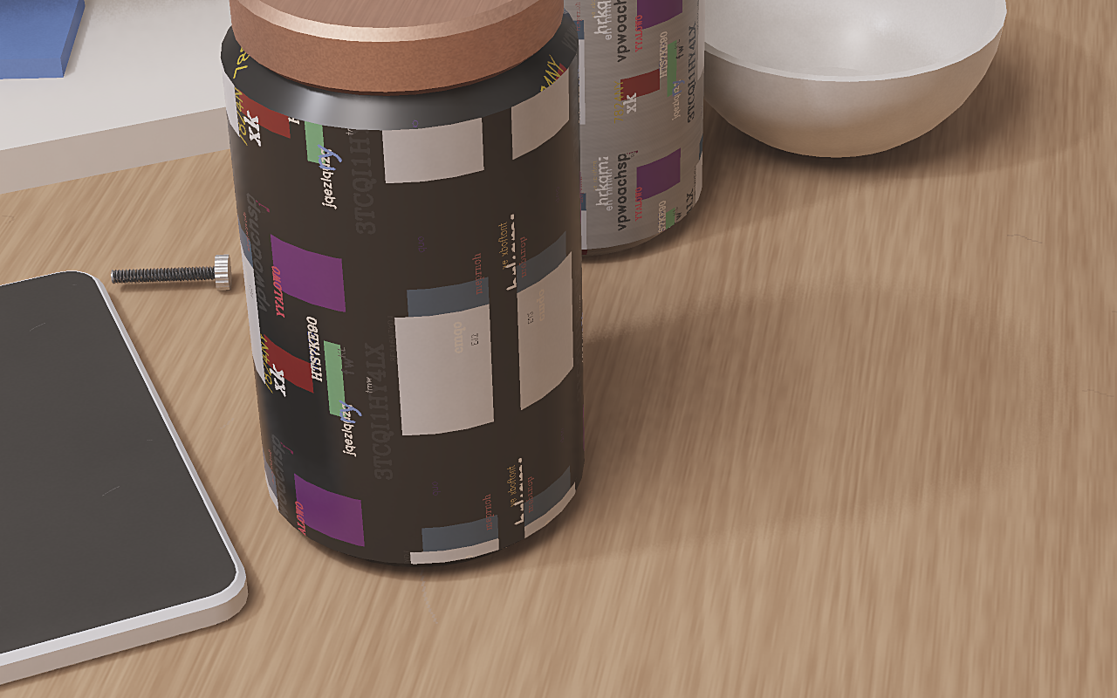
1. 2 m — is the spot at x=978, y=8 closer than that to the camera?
Yep.
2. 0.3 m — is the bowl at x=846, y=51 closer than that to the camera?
Nope.
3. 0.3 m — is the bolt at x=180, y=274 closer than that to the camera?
Nope.
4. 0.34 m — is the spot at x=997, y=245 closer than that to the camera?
Nope.
